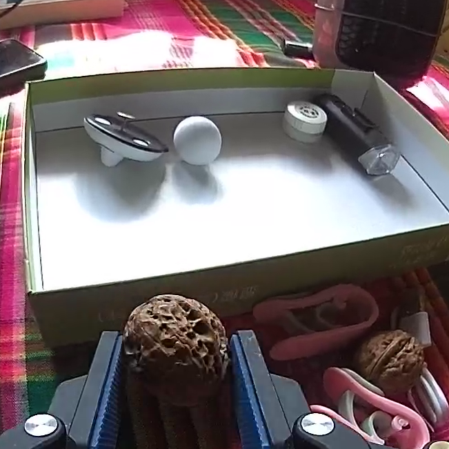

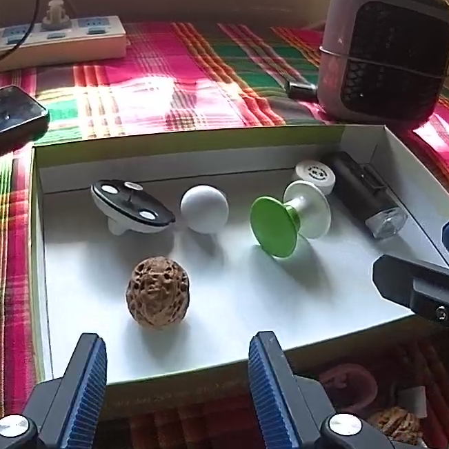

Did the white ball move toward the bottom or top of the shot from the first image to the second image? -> Bottom
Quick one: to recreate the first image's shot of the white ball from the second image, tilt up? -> No
